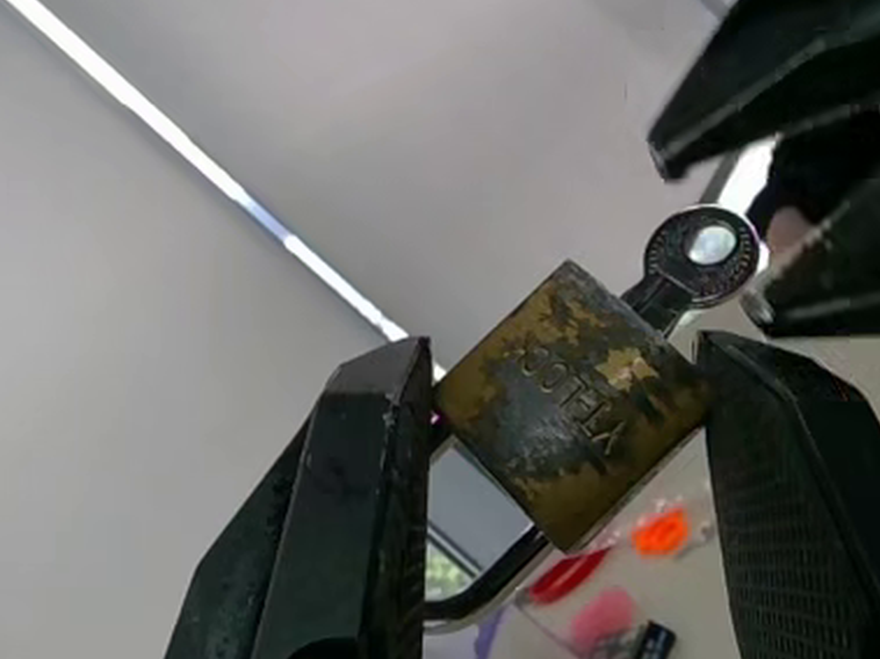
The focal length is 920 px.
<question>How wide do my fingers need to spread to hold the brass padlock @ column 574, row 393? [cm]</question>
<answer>Approximately 2.4 cm</answer>
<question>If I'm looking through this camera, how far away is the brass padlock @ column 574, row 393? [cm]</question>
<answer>Approximately 10.0 cm</answer>
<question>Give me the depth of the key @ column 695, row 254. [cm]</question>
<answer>Approximately 11.1 cm</answer>
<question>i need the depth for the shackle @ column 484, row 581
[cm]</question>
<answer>Approximately 11.1 cm</answer>
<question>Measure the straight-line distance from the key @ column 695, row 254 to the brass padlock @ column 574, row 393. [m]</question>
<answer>Approximately 0.025 m</answer>
